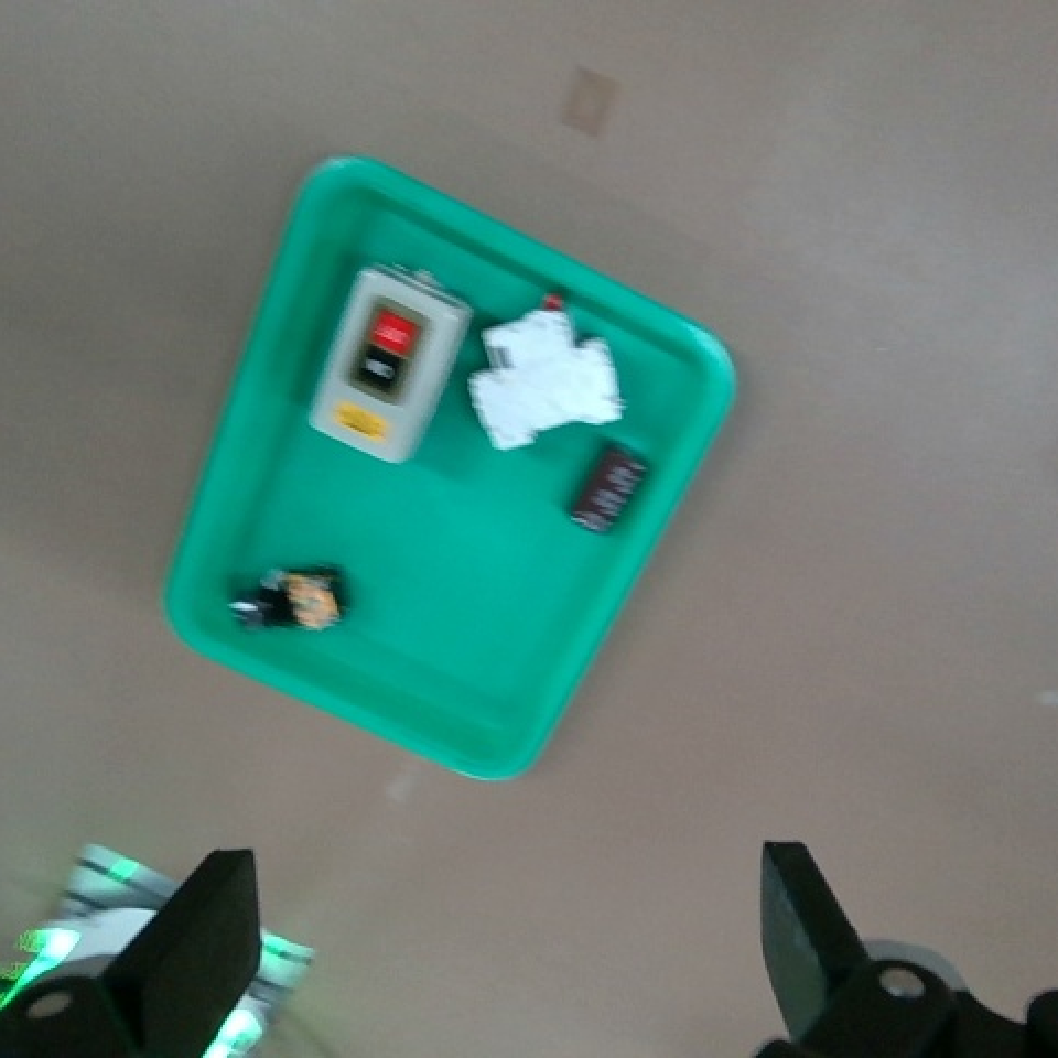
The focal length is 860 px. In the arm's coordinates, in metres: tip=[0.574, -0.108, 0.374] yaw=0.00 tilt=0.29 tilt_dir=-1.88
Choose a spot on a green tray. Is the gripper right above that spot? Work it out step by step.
Green tray: at (486, 600)
Going straight down, the gripper lands at: (605, 421)
Offset right in the picture ≈ -0.079 m
Offset up in the picture ≈ -0.119 m
Picture right, in the arm's axes = (cos(yaw), sin(yaw)) = (cos(0.00), sin(0.00)) = (1.000, 0.000)
Picture up, in the arm's axes = (-sin(yaw), cos(yaw)) = (0.000, 1.000)
Move = offset right × picture right + offset up × picture up = -0.079 × (1.000, 0.000) + (-0.119) × (0.000, 1.000) = (-0.079, -0.119) m
Target = tip + move = (0.574, -0.108) + (-0.079, -0.119) = (0.495, -0.227) m
Distance to move = √((-0.079)² + (-0.119)²) = 0.143 m
Lined up (within 0.02 m)? 0.143 ≥ 0.02, so no
